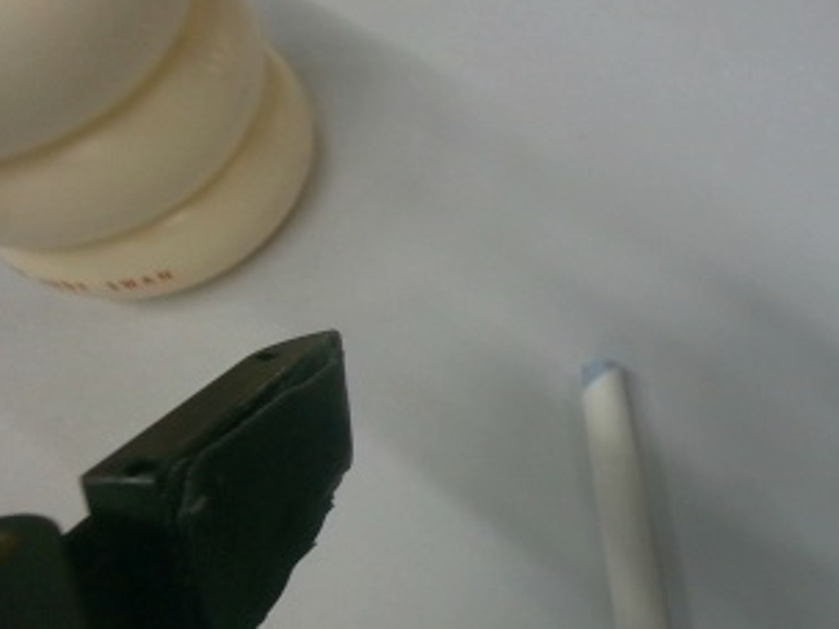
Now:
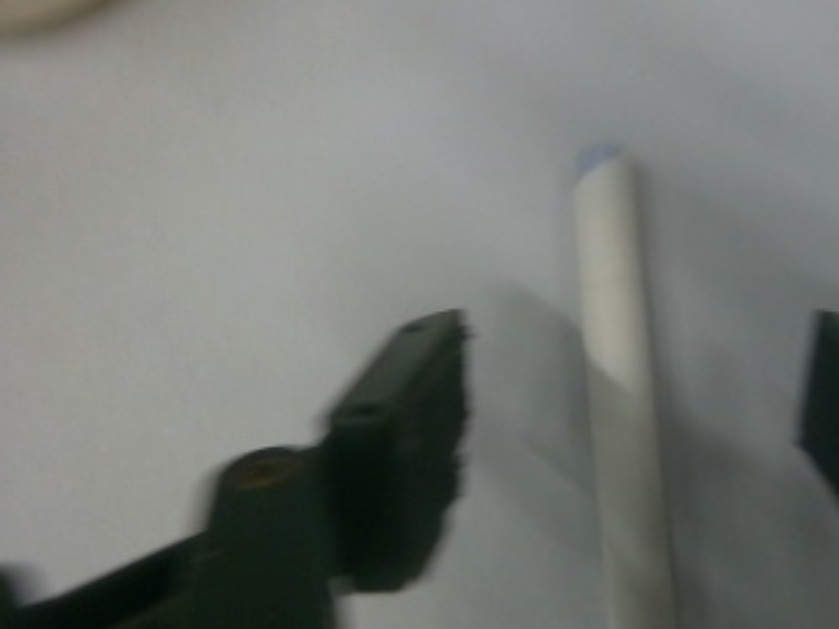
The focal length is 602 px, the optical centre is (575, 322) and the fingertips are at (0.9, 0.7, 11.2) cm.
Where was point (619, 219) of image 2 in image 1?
[617, 414]
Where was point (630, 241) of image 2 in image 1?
[626, 430]
